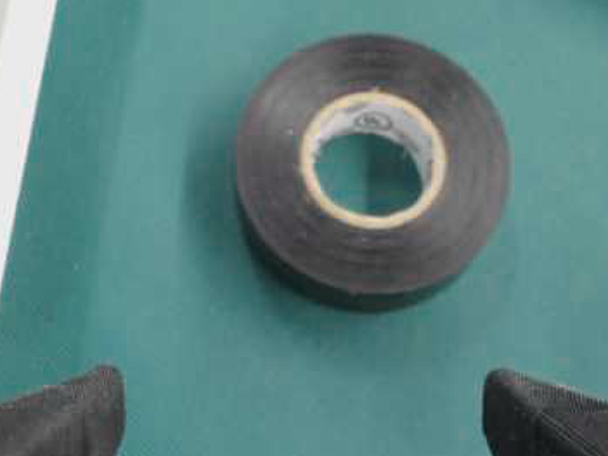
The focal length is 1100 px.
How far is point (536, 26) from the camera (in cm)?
30.8
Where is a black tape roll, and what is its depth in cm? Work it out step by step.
Location: (387, 87)
Edge pixels: (273, 72), (464, 264)
Size in the image = √((464 - 273)² + (264 - 72)²) = 271 px
Physical size ≈ 6.9 cm
Depth = focal length × physical size / size in the image = 1100 × 6.9 / 271 = 28.0 cm
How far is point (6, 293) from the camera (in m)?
0.280
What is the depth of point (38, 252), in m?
0.283
